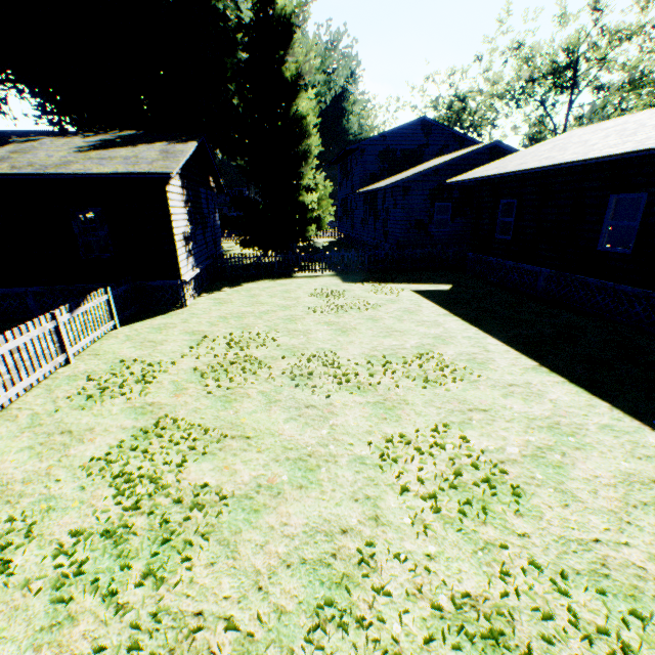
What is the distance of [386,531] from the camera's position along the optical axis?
358 centimetres

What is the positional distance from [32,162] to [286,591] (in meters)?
13.3

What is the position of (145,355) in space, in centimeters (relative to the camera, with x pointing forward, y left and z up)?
(819, 454, -70)

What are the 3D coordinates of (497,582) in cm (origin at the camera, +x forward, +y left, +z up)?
(307, -160, -240)

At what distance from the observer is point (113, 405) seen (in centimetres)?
607

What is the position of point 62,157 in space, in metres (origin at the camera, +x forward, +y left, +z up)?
(10.52, 8.50, 5.48)

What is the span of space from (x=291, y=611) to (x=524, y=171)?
13.5 m

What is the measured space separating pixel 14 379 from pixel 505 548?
8.39 metres

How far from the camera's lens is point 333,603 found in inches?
114

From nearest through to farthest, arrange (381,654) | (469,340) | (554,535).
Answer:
(381,654)
(554,535)
(469,340)

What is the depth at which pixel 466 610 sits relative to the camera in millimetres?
2867

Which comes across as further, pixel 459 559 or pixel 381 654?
pixel 459 559

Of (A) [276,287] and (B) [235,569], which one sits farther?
(A) [276,287]

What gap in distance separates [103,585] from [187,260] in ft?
37.2

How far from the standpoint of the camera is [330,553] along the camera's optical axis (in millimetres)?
3373

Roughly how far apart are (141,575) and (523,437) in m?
5.18

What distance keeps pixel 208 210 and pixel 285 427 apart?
50.8ft

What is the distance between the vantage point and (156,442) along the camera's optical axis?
5066 millimetres

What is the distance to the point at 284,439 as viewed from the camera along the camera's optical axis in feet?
16.6

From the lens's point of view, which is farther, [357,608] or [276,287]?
[276,287]

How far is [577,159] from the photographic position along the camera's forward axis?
9.25m

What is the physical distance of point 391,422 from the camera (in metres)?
5.42

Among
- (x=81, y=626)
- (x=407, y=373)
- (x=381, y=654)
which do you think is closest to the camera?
(x=381, y=654)
